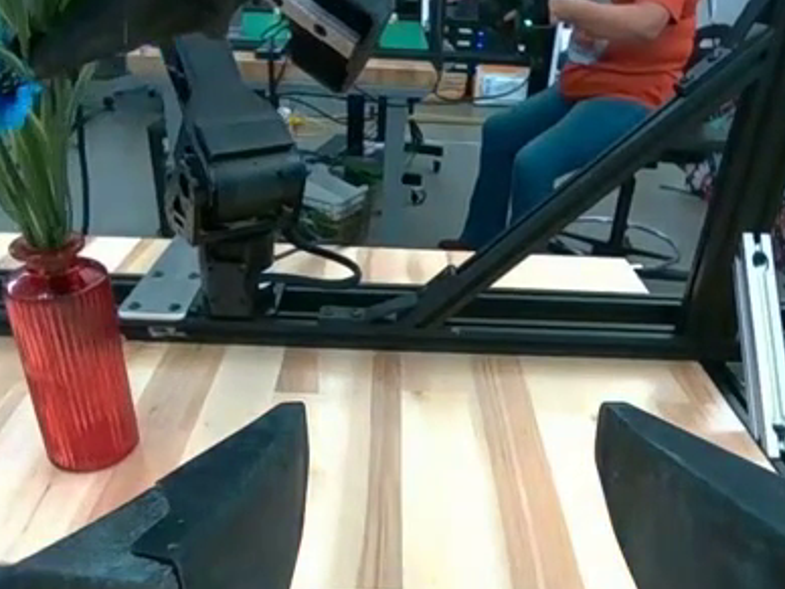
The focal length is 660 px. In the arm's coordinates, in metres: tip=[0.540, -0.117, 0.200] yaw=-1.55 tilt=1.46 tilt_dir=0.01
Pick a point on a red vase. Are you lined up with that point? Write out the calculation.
Red vase: pixel (73, 357)
Where the gripper would land, going straight down: below the image
Gap right in the image ~ -0.171 m
Gap up in the image ~ 0.210 m
Image right, in the arm's axes = (cos(yaw), sin(yaw)) = (cos(-1.55), sin(-1.55)) = (0.021, -1.000)
Image up, in the arm's axes = (-sin(yaw), cos(yaw)) = (1.000, 0.021)
Move = gap right * image right + gap up * image up = -0.171 * (0.021, -1.000) + 0.210 * (1.000, 0.021) = (0.206, 0.175) m
Target = tip + move = (0.540, -0.117) + (0.206, 0.175) = (0.746, 0.058) m
Length of the move = sqrt(0.206**2 + 0.175**2) = 0.270 m
Lined up (within 0.02 m)? 0.270 >= 0.02, so no
